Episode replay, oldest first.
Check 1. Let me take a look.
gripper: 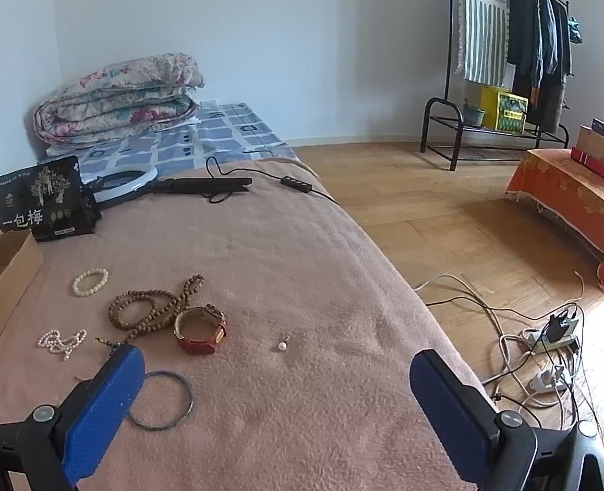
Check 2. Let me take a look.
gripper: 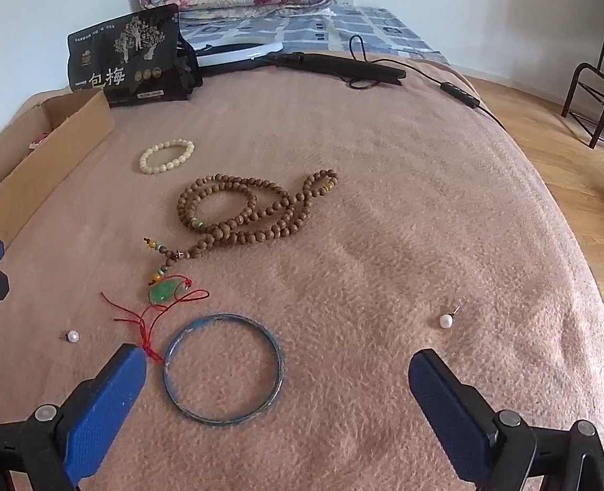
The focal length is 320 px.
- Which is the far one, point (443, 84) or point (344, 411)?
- Point (443, 84)
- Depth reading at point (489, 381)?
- 0.159 m
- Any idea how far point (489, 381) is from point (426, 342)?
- 0.050 m
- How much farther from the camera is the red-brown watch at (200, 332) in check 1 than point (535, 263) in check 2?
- 0.125 m
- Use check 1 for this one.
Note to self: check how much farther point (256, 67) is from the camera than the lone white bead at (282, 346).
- 1.243 m
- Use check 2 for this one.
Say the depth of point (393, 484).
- 0.127 m
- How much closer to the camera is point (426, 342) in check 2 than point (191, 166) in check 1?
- 0.617 m
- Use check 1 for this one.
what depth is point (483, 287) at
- 0.886 m
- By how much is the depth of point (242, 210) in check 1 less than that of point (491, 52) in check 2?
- 0.737 m
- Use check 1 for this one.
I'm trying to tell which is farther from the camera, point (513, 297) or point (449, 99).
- Point (449, 99)
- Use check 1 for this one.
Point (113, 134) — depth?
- 1.099 m
